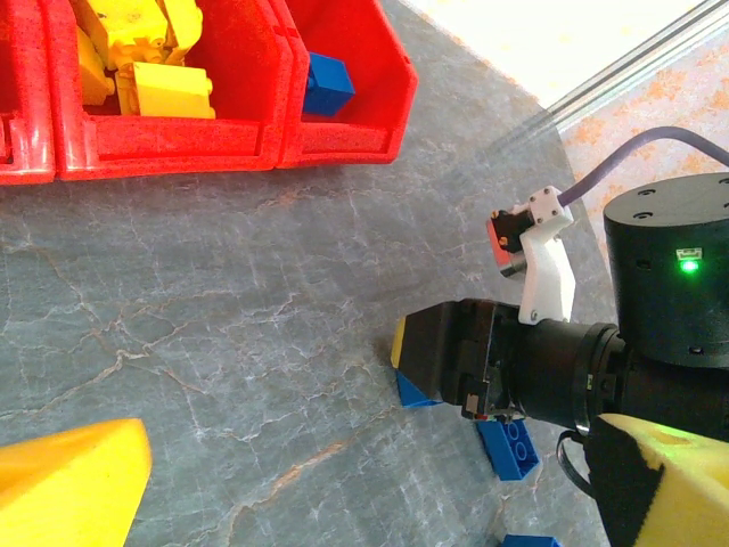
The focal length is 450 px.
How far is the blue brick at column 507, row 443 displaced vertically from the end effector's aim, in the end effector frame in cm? down by 18.8 cm
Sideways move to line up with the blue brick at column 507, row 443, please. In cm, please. right by 10.8 cm
